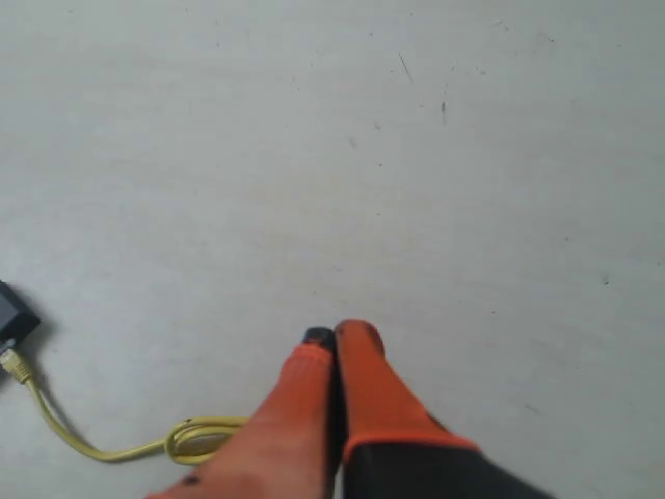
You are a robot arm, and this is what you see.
Estimate the camera's range to the point at (630,234). Measure in cm. Format: JSON
Answer: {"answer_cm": 37.9}
What is the distance between the camera and the box at pixel (16,315), in cm? Format: JSON
Answer: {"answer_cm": 36.7}
From this vantage point, how far off is the point at (89,96), in cm? Format: JSON
Answer: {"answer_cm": 47.4}
What's the distance to the point at (134,315) from the camera position, in cm? Format: JSON
Answer: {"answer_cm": 37.3}
Between the point at (494,207) and the point at (237,397), which is nearer the lens? Format: JSON
Answer: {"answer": "point at (237,397)"}
